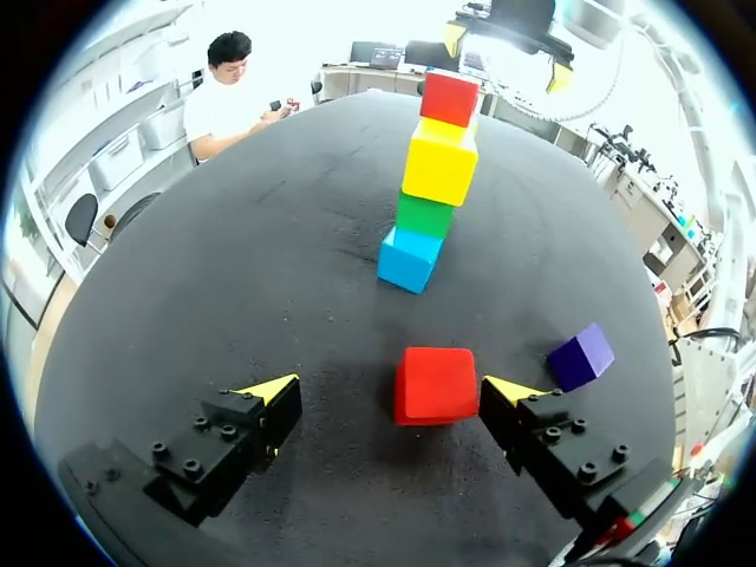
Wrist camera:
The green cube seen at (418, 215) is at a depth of 133 mm.
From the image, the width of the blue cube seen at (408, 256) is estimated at 31 mm.
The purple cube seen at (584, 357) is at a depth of 108 mm.
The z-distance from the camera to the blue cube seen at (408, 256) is 136 mm.
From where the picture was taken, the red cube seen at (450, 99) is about 108 mm away.
